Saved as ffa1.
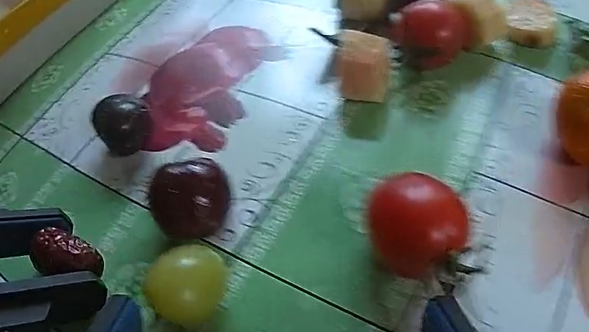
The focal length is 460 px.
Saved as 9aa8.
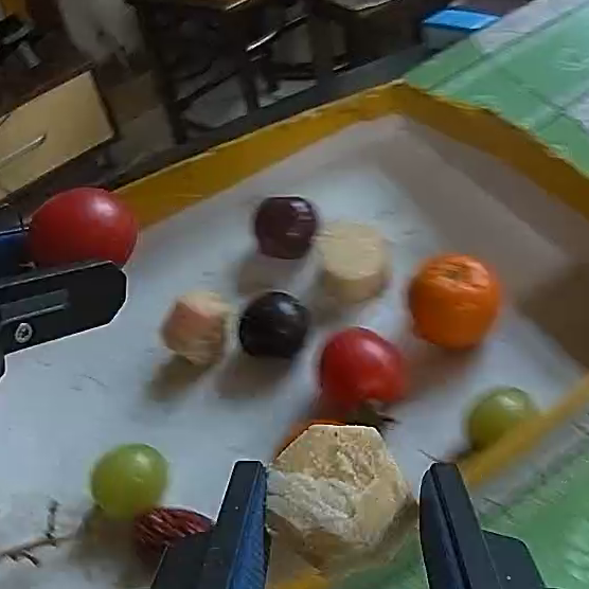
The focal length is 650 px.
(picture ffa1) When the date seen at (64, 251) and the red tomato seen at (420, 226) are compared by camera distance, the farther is the date.
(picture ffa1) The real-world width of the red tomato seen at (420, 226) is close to 30 mm.
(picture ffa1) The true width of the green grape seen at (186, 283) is 25 mm.
